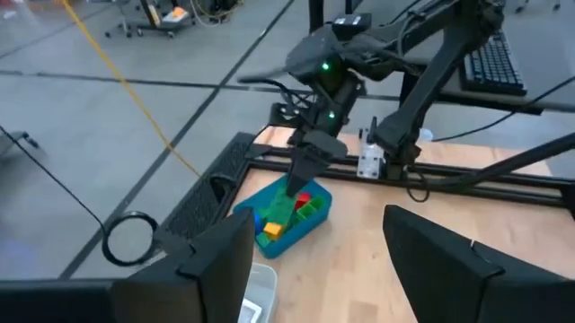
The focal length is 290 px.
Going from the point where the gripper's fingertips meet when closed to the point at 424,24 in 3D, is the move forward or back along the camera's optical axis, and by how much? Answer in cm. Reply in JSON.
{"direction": "forward", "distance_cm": 33.9}

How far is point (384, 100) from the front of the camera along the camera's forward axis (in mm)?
2423

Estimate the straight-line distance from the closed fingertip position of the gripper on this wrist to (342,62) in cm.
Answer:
35.5

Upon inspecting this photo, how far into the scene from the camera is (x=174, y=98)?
9.081 feet

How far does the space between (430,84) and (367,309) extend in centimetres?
44.0

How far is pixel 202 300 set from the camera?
61mm

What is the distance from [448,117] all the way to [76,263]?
8.332 ft

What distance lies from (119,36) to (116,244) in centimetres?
367.0

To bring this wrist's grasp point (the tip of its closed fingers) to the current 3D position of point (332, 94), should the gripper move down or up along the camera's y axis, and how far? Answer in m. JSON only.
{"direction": "up", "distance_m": 0.122}

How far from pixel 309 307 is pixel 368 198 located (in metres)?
0.281

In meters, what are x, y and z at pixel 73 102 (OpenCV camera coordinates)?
(-2.164, -0.619, 2.877)

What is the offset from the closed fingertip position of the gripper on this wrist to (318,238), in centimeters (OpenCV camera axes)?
(5.1, 13.7, 50.6)

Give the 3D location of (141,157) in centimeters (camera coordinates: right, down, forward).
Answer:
(-112.0, -5.4, 218.7)

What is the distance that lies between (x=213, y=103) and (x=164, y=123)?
454 millimetres

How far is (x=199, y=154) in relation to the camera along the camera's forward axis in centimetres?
215.6

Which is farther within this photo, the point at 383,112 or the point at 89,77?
the point at 89,77

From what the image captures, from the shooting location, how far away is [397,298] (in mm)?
513

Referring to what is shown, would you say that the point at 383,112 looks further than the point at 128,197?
Yes

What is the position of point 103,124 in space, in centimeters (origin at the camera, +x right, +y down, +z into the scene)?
(-164.6, -35.7, 255.5)

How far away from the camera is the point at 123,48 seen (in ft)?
12.284

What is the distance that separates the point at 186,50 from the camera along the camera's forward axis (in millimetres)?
3519

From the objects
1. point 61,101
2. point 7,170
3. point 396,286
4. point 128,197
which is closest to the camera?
point 396,286

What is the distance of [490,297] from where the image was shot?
56 mm

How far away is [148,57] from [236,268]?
158.48 inches

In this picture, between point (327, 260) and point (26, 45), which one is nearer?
point (327, 260)

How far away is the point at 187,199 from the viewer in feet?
3.576

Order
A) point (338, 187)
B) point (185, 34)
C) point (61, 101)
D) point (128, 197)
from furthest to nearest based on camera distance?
point (185, 34) > point (61, 101) > point (128, 197) > point (338, 187)
